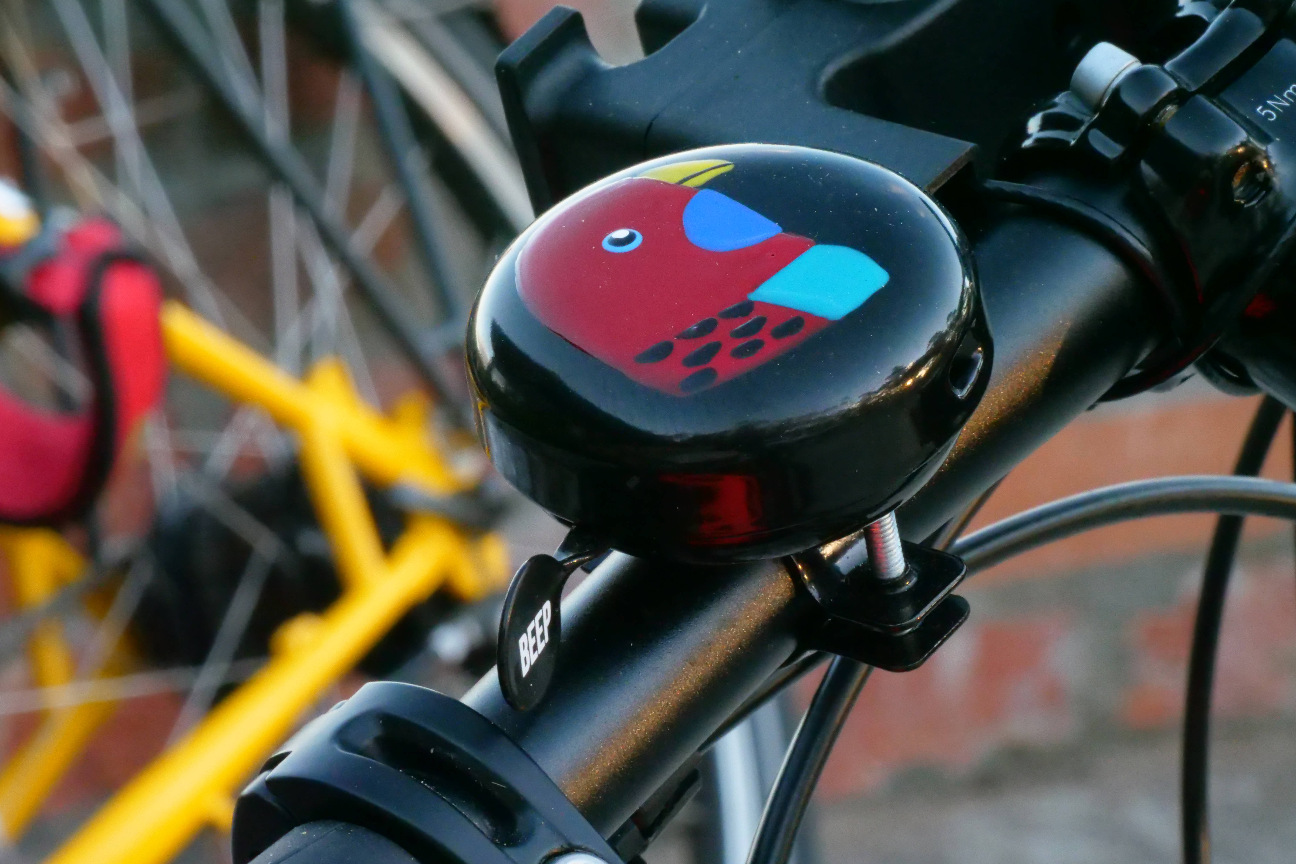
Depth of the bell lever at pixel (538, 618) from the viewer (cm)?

23 cm

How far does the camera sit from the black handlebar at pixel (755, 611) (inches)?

10 in

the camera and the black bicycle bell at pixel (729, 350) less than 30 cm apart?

yes

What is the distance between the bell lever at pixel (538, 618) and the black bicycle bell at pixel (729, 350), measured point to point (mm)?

37 mm

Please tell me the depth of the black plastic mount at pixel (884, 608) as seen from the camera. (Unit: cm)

25 cm

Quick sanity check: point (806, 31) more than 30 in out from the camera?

no

